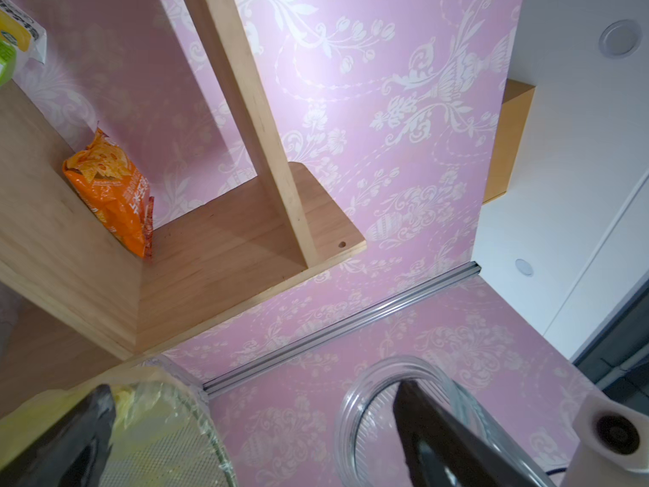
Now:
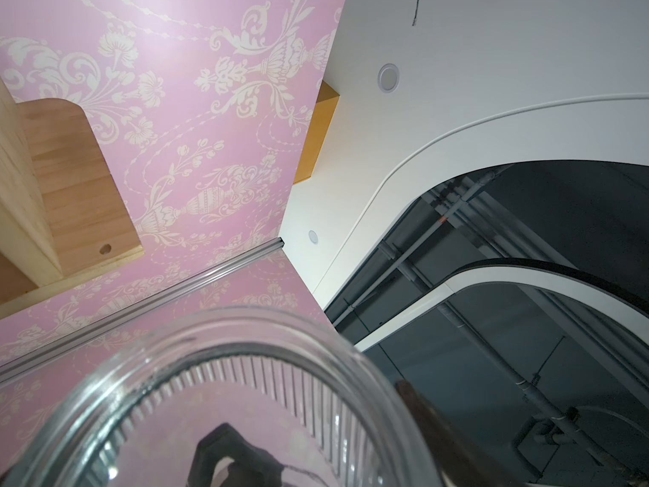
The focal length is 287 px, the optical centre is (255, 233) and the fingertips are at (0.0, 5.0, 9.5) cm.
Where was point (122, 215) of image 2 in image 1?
[348, 223]
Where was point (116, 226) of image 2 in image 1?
[346, 230]
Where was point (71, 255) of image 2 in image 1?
[321, 250]
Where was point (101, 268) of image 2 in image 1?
[341, 256]
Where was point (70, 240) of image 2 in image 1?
[319, 241]
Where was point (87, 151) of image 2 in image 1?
[314, 188]
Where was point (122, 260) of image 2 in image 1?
[353, 251]
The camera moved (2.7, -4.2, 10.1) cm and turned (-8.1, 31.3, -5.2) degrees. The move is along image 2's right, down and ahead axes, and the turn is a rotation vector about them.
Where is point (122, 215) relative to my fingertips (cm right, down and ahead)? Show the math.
In image 1: (348, 223)
Lens distortion: small
Without the rotation = (348, 223) rotated by (8.1, -31.3, 5.2) degrees = (189, 183)
Disparity in x = 189 − 122 = 67 px
Pixels from centre = 189 − 255 = -66 px
Depth = (focal length × move right − pixels from centre × move ahead) ÷ disparity = (287 × 2.7 − (-66) × 10.1) ÷ 67 = (774.9 − (-666.6)) ÷ 67 = 1441.5 ÷ 67 = 21.5 cm
Right of the camera ≈ -10.0 cm
Down from the camera ≈ -1.2 cm
From the fingertips = (right, down, depth) − fingertips = (-10.0, -1.2, 21.5) − (0.0, 5.0, 9.5) = (-10.0, -6.2, 12.0) cm
Between the fingers? no
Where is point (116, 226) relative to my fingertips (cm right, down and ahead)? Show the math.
In image 1: (346, 230)
Lens distortion: small
Without the rotation = (346, 230) rotated by (8.1, -31.3, 5.2) degrees = (187, 190)
Disparity in x = 187 − 116 = 71 px
Pixels from centre = 187 − 255 = -68 px
Depth = (focal length × move right − pixels from centre × move ahead) ÷ disparity = (287 × 2.7 − (-68) × 10.1) ÷ 71 = (774.9 − (-686.8)) ÷ 71 = 1461.7 ÷ 71 = 20.6 cm
Right of the camera = (x − centre x) × depth ÷ focal length = (116 − 255) × 20.6 ÷ 287 = -10.0 cm
Down from the camera = (y − centre y) × depth ÷ focal length = (226 − 233) × 20.6 ÷ 287 = -0.5 cm
From the fingertips = (right, down, depth) − fingertips = (-10.0, -0.5, 20.6) − (0.0, 5.0, 9.5) = (-10.0, -5.5, 11.1) cm
Between the fingers? no
